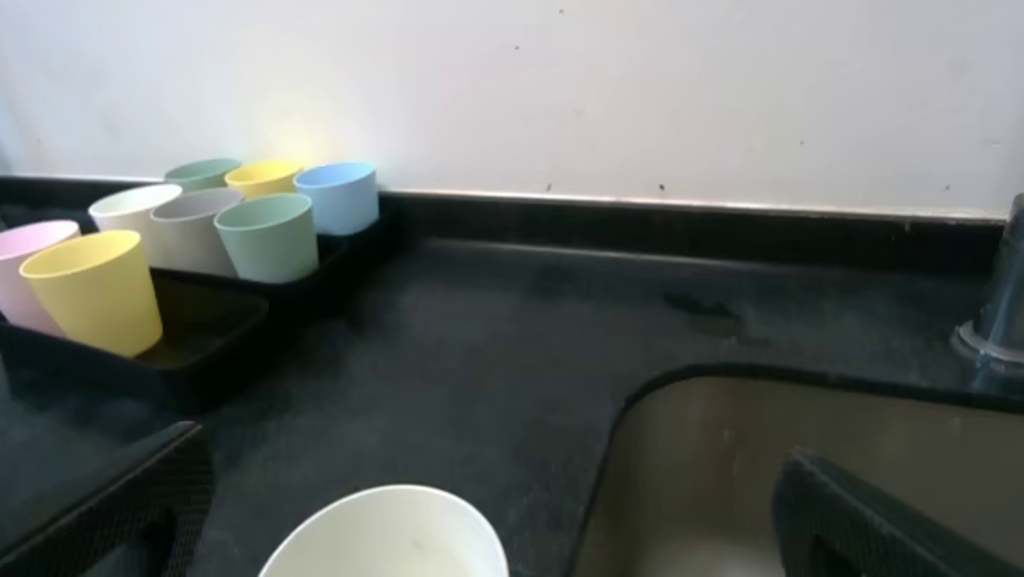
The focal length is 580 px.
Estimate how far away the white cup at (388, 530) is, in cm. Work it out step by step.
True size ≈ 6.0 cm
Edge pixels: (294, 530), (494, 530)
Size in pixels = 494 − 294 = 200 px
Distance from the camera = focal length × true size ÷ size in pixels = 580 × 6.0 ÷ 200 = 17.4 cm
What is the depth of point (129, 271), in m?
0.418
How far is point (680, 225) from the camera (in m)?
0.483
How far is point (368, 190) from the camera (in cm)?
53.0
